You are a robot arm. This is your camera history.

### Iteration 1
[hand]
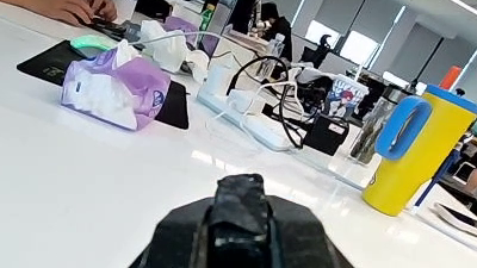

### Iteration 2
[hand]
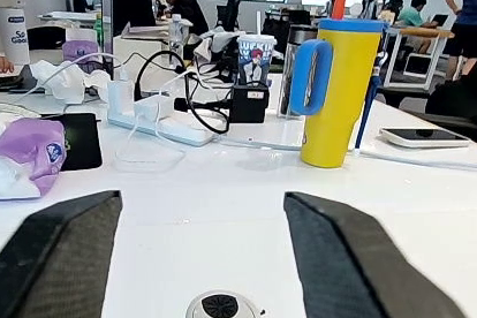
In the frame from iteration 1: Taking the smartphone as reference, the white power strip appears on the left side in the photo.
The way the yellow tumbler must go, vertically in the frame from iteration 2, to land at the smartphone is down.
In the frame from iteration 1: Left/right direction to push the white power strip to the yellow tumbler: right.
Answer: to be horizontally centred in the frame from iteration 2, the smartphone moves left.
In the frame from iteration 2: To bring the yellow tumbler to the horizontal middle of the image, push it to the left.
